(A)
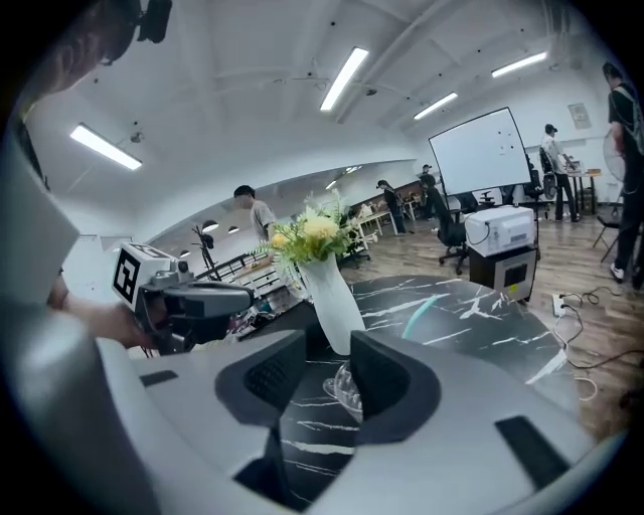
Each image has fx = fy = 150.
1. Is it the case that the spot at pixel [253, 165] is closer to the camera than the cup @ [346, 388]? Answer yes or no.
no
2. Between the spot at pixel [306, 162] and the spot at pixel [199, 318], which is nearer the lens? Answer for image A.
the spot at pixel [199, 318]
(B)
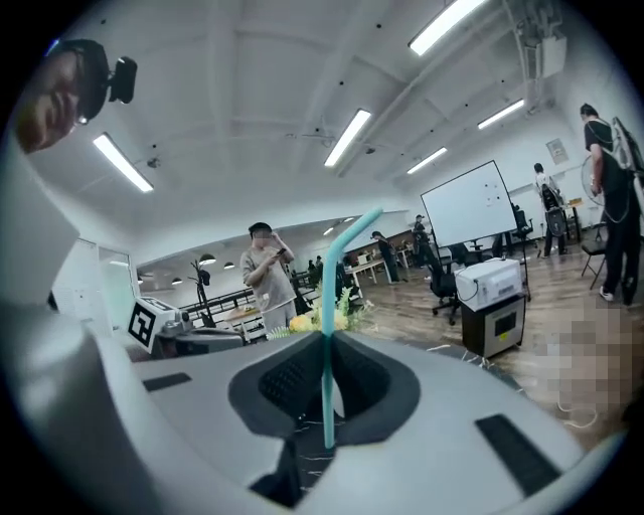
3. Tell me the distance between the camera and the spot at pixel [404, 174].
4.68 meters
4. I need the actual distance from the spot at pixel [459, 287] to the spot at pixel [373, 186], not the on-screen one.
4.41 meters
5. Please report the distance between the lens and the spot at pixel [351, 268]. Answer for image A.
2.94 meters
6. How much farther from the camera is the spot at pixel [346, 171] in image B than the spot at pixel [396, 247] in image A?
0.78 meters
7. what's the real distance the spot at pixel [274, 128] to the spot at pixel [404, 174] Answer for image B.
4.46 meters
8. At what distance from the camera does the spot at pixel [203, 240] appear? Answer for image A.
2.14 meters
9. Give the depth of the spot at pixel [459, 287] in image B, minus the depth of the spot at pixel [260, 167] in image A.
-1.80 meters
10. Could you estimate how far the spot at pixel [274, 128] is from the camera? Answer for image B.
2.29 meters
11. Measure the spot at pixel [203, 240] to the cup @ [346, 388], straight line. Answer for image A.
2.88 meters
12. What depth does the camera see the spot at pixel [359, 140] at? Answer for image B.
2.86 meters
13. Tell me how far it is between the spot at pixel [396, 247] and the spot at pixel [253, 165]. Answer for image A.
3.49 meters
